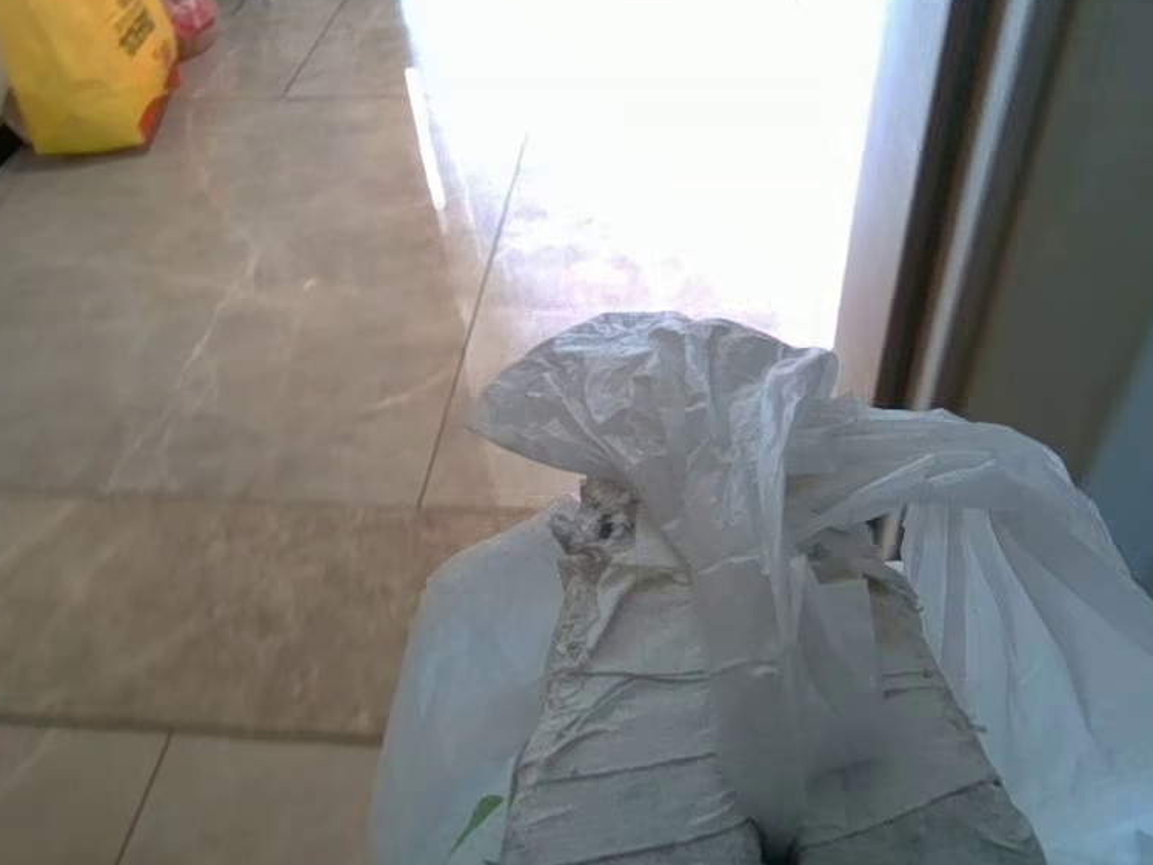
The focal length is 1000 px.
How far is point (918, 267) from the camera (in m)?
0.52
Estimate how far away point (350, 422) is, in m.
1.09
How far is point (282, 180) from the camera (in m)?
1.43
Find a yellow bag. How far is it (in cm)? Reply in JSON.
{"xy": [86, 40], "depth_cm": 138.3}
